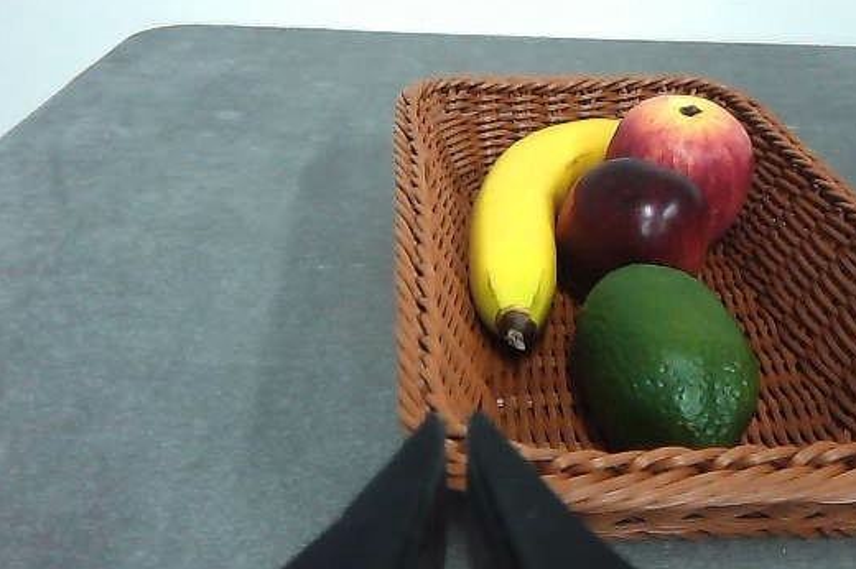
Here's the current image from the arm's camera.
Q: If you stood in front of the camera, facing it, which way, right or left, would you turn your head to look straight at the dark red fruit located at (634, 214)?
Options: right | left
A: left
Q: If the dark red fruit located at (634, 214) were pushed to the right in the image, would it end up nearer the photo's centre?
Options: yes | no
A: no
